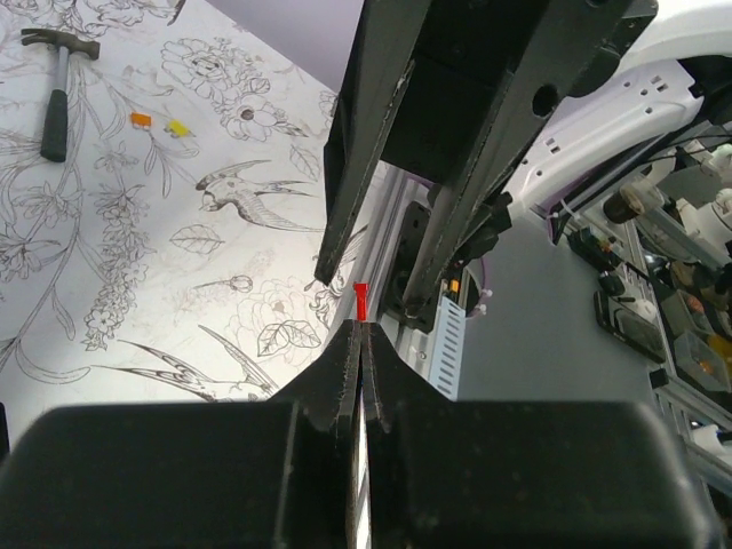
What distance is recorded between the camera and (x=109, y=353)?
33.4 cm

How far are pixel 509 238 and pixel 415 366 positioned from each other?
1.095ft

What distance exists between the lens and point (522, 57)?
13.8 cm

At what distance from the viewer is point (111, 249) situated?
0.38 m

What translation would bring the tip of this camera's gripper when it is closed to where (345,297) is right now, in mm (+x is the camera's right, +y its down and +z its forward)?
(-16, 5, 334)

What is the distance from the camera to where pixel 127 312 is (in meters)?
0.36

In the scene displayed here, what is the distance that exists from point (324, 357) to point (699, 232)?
4.670ft

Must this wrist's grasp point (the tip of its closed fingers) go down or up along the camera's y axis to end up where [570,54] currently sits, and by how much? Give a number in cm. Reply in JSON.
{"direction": "up", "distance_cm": 8.6}

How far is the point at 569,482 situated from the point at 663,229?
1.36 metres

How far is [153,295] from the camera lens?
0.38m

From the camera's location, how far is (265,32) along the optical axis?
0.67 metres

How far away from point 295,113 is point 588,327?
549mm

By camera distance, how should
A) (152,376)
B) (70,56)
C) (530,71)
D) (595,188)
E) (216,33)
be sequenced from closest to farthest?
(530,71)
(152,376)
(70,56)
(216,33)
(595,188)

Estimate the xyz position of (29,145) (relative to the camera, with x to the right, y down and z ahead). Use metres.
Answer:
(-0.293, -0.113, 0.385)

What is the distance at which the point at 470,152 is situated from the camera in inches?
5.75

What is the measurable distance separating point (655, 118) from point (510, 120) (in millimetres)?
361

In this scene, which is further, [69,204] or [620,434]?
[69,204]

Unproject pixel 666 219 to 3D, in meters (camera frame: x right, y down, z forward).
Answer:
(0.764, -0.146, 1.132)

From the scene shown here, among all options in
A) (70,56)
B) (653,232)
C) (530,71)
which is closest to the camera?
(530,71)

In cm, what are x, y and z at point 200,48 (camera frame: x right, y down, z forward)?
(-21.4, -29.3, 57.2)

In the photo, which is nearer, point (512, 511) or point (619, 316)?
point (512, 511)

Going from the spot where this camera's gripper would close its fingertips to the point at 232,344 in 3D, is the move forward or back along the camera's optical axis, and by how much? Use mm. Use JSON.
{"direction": "forward", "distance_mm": 240}

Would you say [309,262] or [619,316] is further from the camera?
[619,316]

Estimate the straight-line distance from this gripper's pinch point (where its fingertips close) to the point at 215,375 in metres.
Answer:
0.26

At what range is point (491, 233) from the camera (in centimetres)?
46.2

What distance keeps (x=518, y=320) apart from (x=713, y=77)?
13.50 inches

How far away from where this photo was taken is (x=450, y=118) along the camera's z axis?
180 millimetres
